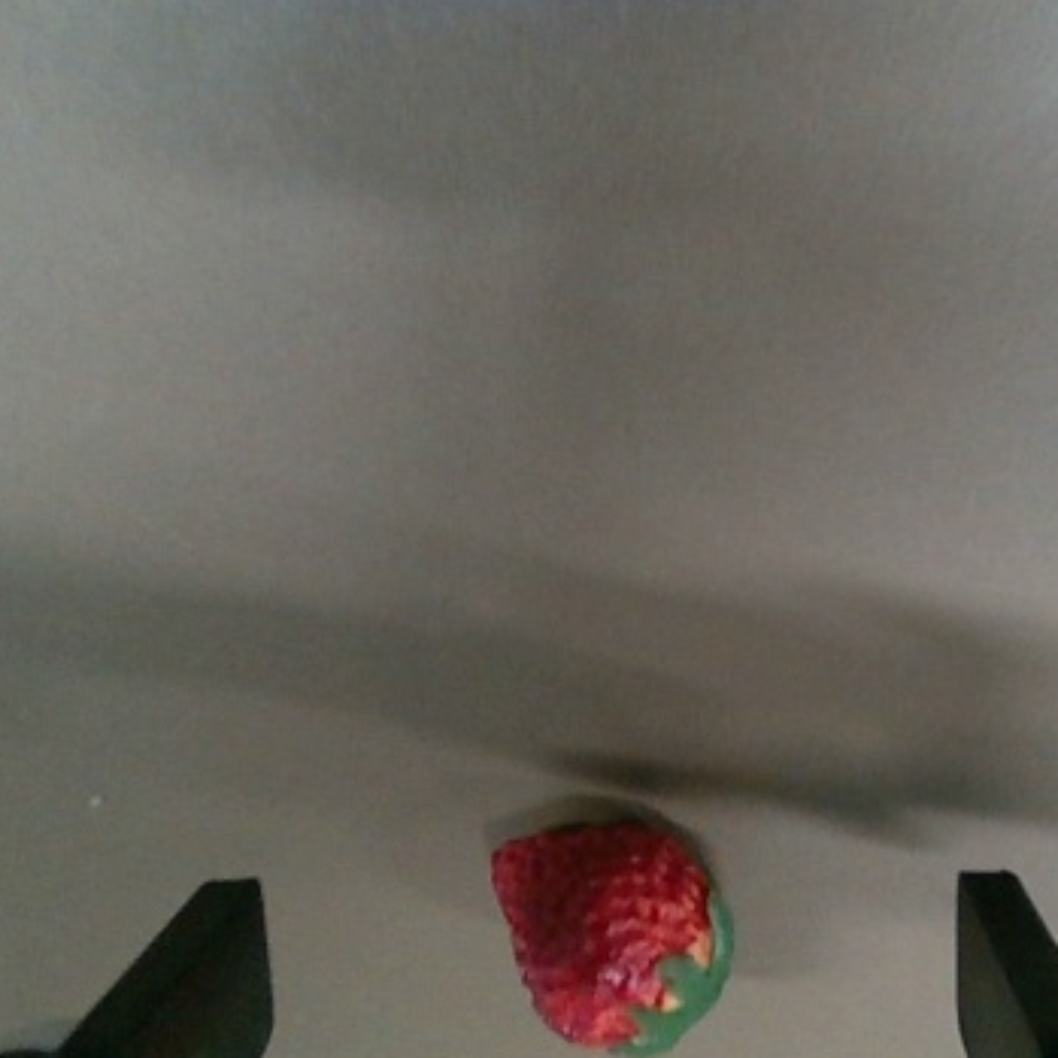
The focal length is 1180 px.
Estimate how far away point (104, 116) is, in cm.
15.1
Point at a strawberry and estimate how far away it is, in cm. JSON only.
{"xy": [619, 932], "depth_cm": 16.4}
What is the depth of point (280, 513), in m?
0.172
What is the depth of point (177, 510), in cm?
17.4
